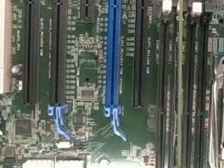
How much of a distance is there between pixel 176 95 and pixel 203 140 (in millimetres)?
42

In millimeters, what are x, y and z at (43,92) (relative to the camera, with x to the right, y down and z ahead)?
(-51, 6, 267)

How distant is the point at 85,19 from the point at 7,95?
8.3cm

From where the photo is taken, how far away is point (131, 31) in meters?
0.26

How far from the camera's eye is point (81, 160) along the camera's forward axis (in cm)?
26.8

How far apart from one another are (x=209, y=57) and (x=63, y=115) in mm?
122

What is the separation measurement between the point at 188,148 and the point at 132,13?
0.12m

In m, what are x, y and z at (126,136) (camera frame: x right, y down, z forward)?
(0.012, 0.041, 0.265)

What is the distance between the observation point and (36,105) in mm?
269

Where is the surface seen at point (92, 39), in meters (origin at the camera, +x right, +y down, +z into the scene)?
(-0.015, -0.034, 0.262)

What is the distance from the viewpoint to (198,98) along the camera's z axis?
258 mm

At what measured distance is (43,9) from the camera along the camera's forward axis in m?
0.26

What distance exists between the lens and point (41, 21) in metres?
0.26

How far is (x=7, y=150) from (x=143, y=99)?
112 millimetres

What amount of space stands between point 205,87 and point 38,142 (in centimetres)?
13.7

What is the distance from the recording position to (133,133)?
26.5cm

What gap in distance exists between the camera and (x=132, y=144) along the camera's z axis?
0.27 metres

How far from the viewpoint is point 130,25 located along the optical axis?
25.9 cm
